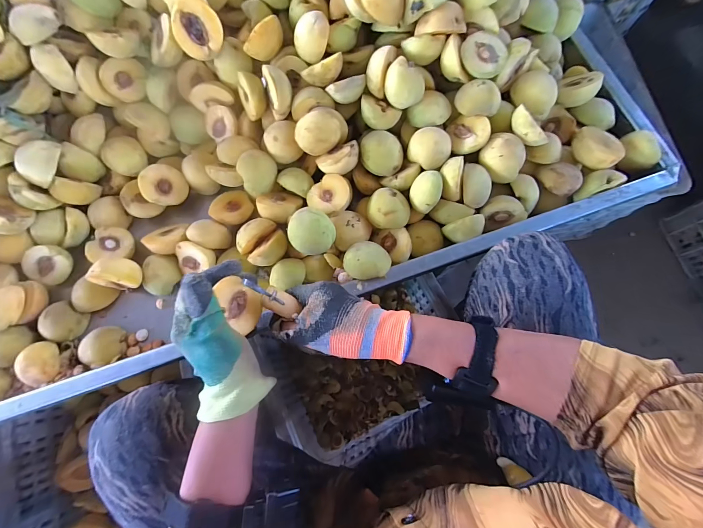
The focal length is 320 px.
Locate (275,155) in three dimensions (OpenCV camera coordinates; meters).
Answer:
(-0.109, -0.153, 0.451)

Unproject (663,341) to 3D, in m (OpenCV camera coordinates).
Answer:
(0.868, 0.214, 0.882)

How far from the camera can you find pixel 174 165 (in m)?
0.508

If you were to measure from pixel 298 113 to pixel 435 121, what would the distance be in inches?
7.54

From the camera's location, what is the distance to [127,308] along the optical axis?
1.520ft

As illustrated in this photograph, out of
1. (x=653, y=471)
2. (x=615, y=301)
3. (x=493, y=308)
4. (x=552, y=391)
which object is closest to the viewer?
(x=653, y=471)

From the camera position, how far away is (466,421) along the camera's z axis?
0.380 meters

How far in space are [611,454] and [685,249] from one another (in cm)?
102.5

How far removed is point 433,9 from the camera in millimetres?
393

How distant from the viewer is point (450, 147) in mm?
438

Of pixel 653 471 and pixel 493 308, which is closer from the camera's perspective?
pixel 653 471

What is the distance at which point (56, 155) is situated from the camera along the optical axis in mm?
437

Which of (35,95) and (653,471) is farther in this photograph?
(35,95)

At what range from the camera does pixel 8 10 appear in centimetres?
41.4

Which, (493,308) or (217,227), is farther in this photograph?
(217,227)

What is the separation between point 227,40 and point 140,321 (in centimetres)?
42.6

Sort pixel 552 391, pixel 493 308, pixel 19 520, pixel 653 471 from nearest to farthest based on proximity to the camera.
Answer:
pixel 653 471, pixel 552 391, pixel 493 308, pixel 19 520

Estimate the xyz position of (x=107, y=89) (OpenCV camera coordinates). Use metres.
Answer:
(-0.352, -0.252, 0.459)

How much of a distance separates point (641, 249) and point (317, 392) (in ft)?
3.284

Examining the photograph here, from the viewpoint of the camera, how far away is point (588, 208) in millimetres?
439

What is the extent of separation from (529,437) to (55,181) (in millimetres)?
680

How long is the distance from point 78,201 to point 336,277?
395 mm

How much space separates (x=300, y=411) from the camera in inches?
24.76
